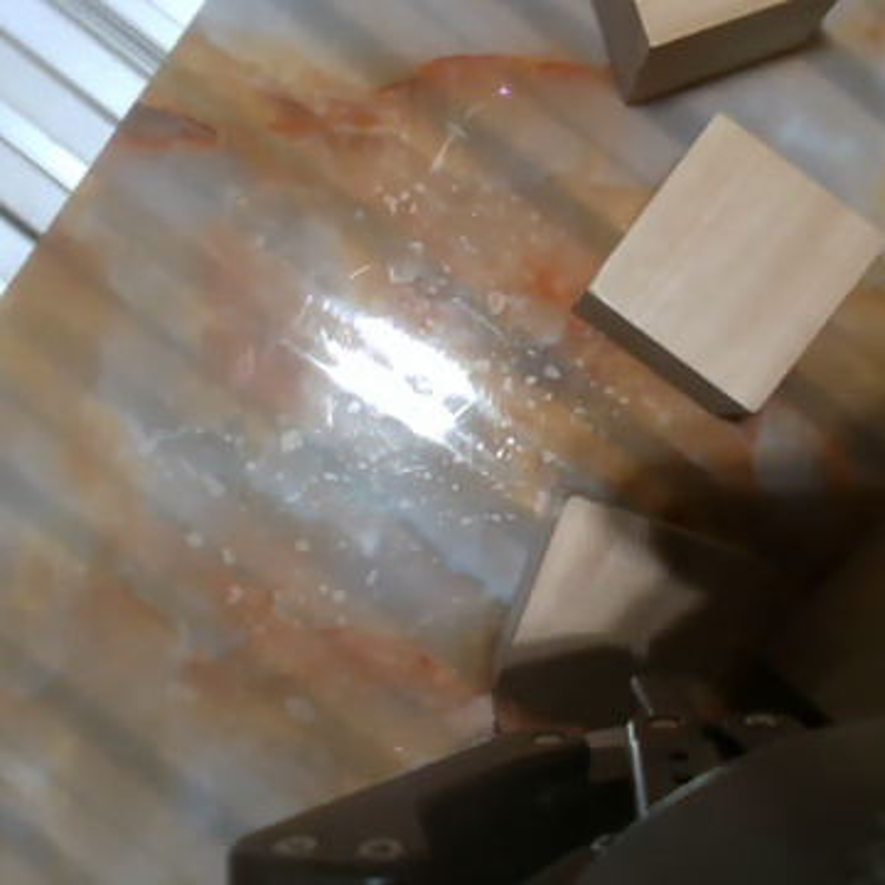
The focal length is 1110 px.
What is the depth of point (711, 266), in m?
0.306
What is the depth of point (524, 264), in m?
0.364
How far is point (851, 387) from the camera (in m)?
0.365
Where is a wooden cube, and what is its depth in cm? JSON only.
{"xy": [682, 40], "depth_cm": 31.2}
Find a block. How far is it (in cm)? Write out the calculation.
Location: (736, 266)
Edges: (645, 209), (814, 336)
Apparent size = √((814 − 645)² + (336 − 209)²) = 211 px
Physical size ≈ 5.8 cm
Depth = focal length × physical size / apparent size = 1110 × 5.8 / 211 = 30.5 cm
